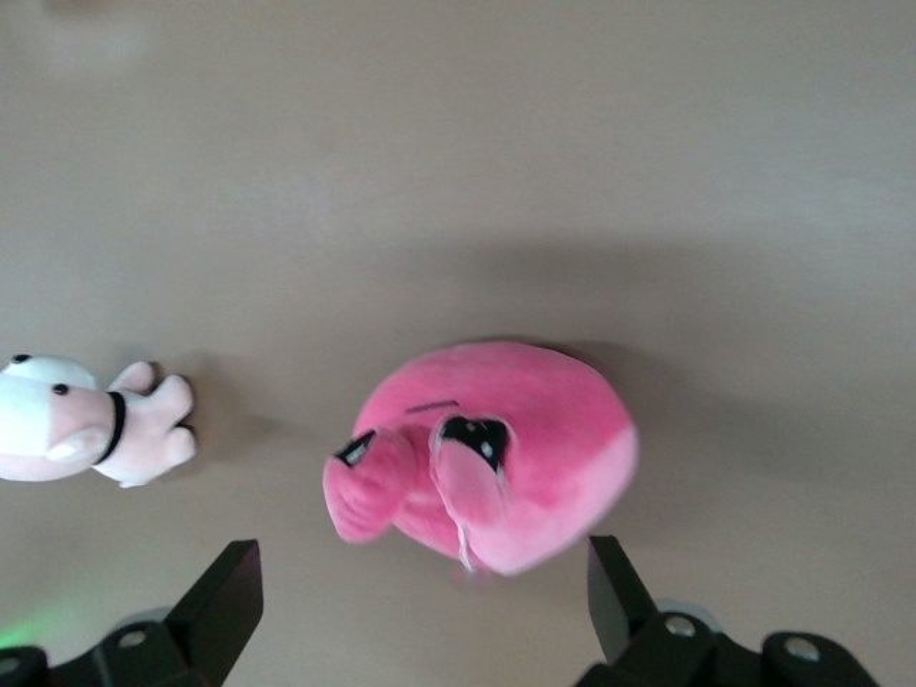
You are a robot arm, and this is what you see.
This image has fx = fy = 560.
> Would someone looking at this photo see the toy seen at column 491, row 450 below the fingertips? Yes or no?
no
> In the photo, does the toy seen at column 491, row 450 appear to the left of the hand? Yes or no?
no
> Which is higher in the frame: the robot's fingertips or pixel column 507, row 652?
the robot's fingertips
